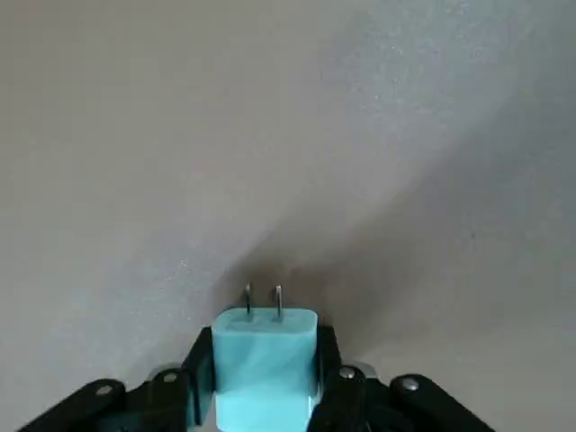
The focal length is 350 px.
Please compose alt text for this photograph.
A black robotic gripper holds a pale blue two-prong charger against a plain grey surface.
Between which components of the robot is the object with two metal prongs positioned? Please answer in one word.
Fingers
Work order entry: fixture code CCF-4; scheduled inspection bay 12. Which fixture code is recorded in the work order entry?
Fixture code CCF-4
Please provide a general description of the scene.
A black gripper at the bottom of the view holds a pale, bluish plug-in charger with two metal prongs pointing away from the camera. Behind it is a plain, greyish surface with soft shadows and a few faint marks. No other separate objects are visible.
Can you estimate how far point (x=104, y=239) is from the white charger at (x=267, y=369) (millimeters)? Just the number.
98
